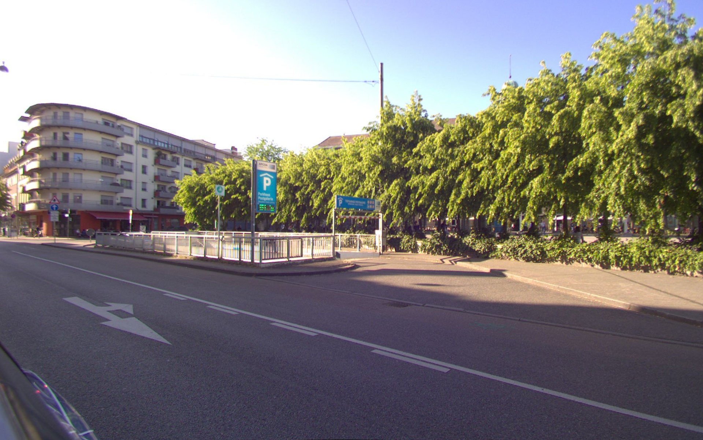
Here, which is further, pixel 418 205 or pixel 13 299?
pixel 418 205

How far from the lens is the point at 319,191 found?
87.4 ft

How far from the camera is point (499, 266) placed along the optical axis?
13.3 meters

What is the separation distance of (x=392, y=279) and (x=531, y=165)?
659 centimetres

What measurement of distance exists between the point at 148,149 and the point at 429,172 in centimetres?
5985

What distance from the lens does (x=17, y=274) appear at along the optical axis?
11749 millimetres

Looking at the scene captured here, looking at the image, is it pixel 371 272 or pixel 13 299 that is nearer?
pixel 13 299

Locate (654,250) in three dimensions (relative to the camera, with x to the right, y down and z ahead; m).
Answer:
(9.43, 0.94, 11.16)

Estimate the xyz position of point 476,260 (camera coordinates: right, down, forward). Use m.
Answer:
(5.47, 1.71, 15.31)

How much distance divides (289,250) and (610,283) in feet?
34.0

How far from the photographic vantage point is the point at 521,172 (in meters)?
13.7

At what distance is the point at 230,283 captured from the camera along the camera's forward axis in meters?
10.6

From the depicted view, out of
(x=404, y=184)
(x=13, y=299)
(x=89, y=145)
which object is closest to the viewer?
(x=13, y=299)

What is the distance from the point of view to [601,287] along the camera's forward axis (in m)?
8.93

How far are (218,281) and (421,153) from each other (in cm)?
1102

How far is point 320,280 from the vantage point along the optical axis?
1118cm

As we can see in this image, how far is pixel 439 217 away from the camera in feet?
60.2

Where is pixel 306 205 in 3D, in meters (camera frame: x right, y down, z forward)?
(-3.01, -0.97, 27.96)

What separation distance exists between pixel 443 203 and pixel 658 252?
26.6 feet

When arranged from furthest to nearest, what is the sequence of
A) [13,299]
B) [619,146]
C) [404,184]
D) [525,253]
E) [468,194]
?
[404,184] > [468,194] > [525,253] > [619,146] > [13,299]

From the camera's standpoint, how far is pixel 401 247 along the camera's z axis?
20.4 meters

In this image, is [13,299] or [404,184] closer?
[13,299]

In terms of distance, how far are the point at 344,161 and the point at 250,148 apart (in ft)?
108
